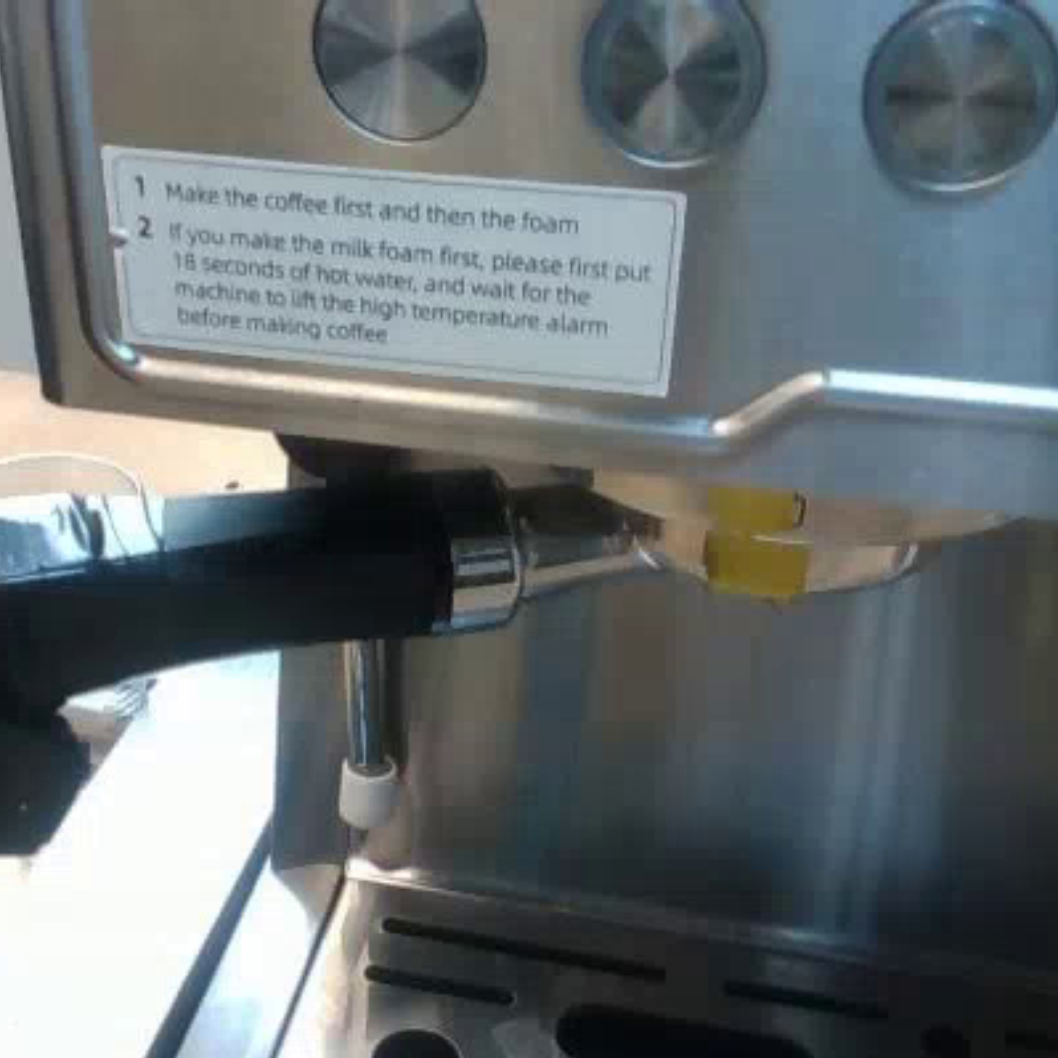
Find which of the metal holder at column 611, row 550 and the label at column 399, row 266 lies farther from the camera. metal holder
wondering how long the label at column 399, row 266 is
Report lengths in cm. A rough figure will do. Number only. 7
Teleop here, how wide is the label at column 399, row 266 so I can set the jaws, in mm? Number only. 24
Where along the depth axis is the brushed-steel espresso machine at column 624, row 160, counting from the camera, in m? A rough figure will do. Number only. 0.18
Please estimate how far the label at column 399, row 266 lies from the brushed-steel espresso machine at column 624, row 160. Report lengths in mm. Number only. 29
